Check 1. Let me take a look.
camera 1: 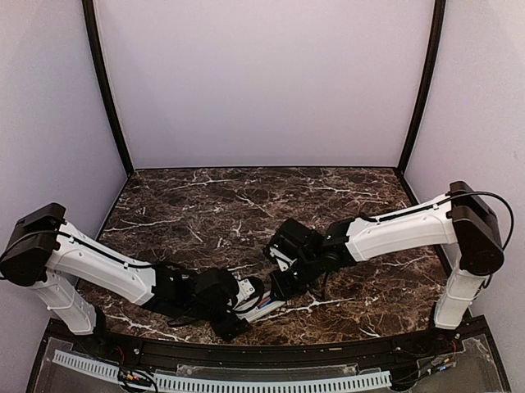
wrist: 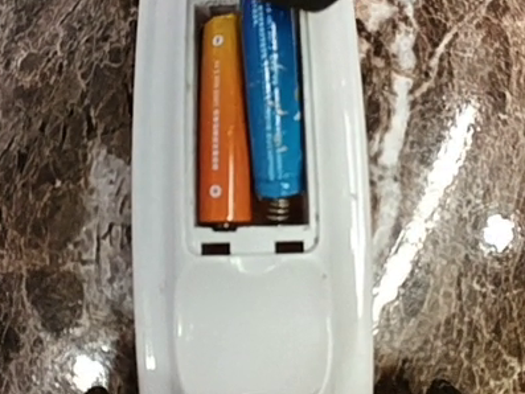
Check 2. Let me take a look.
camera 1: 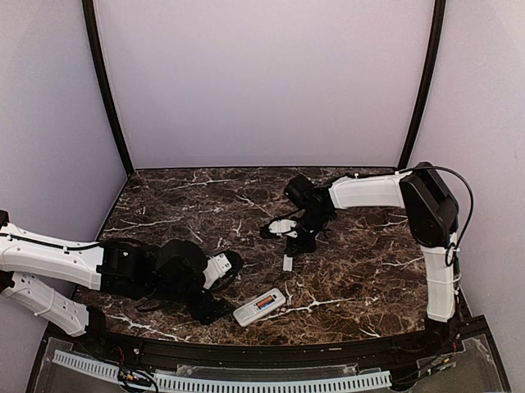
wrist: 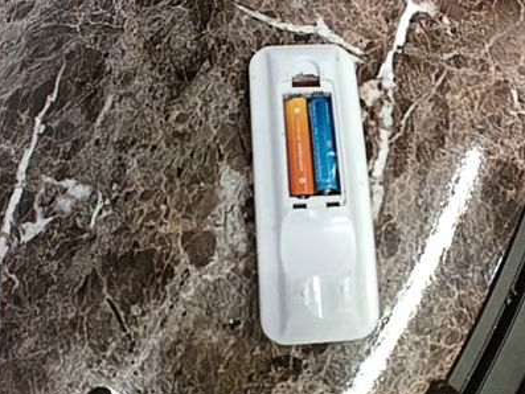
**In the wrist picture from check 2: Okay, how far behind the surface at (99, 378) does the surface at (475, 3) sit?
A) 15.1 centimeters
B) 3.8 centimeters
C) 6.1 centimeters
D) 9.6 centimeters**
B

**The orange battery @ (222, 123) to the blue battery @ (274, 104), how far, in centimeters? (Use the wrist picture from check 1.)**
1.1 centimeters

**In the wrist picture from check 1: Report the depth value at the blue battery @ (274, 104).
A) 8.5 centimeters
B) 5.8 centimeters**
A

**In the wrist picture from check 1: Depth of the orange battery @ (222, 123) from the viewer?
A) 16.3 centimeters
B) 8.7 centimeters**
B

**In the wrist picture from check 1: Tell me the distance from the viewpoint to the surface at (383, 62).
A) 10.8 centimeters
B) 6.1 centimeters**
A

